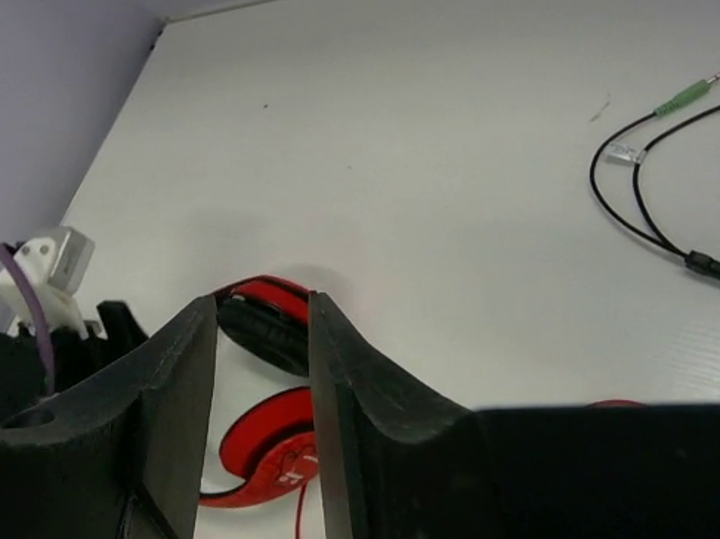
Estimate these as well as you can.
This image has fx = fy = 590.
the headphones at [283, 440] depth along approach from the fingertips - 3 inches
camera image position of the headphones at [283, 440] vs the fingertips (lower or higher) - lower
